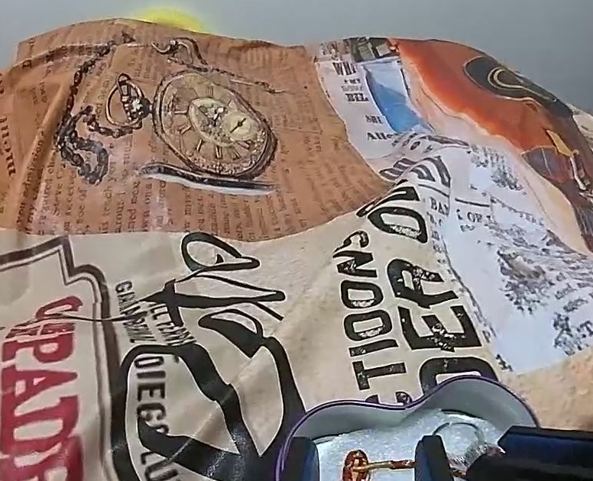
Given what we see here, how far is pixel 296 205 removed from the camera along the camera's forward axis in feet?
1.352

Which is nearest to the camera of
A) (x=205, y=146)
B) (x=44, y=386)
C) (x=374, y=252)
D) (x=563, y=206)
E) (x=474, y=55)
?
(x=44, y=386)

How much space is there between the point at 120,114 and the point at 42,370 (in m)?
0.264

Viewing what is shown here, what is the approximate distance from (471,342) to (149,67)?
369mm

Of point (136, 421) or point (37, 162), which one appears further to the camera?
point (37, 162)

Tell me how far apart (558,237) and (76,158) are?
385mm

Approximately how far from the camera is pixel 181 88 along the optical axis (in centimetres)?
43.2

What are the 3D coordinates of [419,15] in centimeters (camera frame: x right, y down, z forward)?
(32.3, -66.7, 122.1)

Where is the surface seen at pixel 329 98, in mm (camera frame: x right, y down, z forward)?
(37, -180, 572)

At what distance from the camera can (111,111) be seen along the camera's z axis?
37.4cm

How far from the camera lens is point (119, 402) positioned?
16.7cm

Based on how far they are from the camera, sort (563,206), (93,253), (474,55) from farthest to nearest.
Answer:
(474,55) → (563,206) → (93,253)

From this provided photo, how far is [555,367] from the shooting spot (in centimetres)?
20.0

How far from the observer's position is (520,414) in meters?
0.153

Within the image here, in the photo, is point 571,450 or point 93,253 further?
point 93,253

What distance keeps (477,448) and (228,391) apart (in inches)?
3.90

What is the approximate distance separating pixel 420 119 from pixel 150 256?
1.223 feet

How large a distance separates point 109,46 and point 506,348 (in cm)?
41.9

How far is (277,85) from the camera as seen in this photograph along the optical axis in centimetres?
54.1

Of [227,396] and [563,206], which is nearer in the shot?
[227,396]

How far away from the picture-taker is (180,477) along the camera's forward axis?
15.4 cm

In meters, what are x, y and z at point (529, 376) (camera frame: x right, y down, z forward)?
(0.112, 0.063, 0.199)

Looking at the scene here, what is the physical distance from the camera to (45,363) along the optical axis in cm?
17.8
